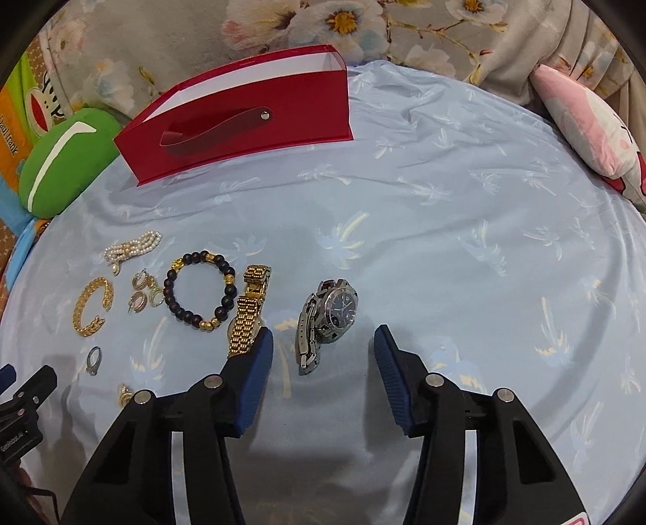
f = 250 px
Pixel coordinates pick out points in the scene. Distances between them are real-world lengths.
Find the distance between point (356, 175) and point (496, 311). -> 0.168 metres.
Along the viewing direction, how far away is point (356, 175)? -> 0.222 metres.
Which of point (381, 282) and point (342, 346) is the camera farther from? -> Point (381, 282).
Estimate depth: point (496, 311). -> 0.128 metres.
Is the separation between point (175, 143) and the camera under 0.11 metres? Yes or no? -> No.
what depth is point (523, 250) at -> 0.153 metres.
Not the pixel distance, the real one: how far is point (523, 250) from point (342, 346)? -> 0.162 metres.
If I'm looking through this camera, how far away is point (159, 213)? -> 0.226 metres.
